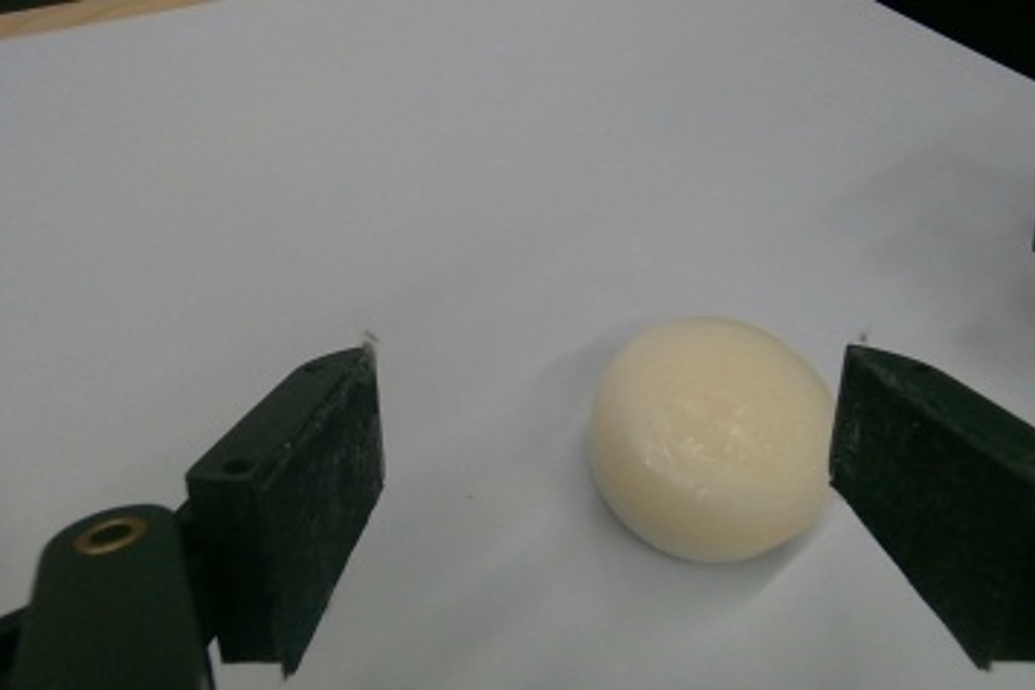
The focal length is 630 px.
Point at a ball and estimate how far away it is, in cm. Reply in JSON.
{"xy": [711, 436], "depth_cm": 15.7}
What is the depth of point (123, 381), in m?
0.19
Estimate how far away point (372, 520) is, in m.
0.17
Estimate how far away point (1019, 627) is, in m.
0.07
